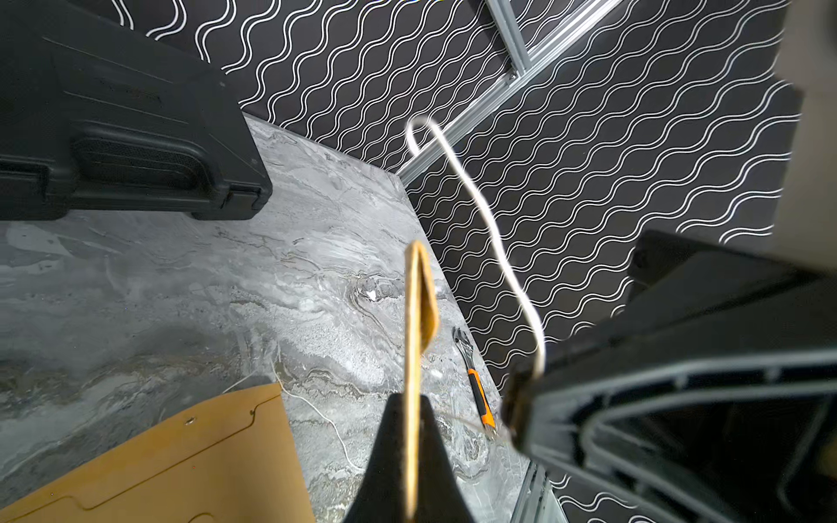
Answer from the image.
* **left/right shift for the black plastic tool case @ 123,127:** left by 0.234 metres
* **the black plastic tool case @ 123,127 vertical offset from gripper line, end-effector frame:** up by 0.062 metres
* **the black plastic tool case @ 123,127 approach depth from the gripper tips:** 0.190 metres
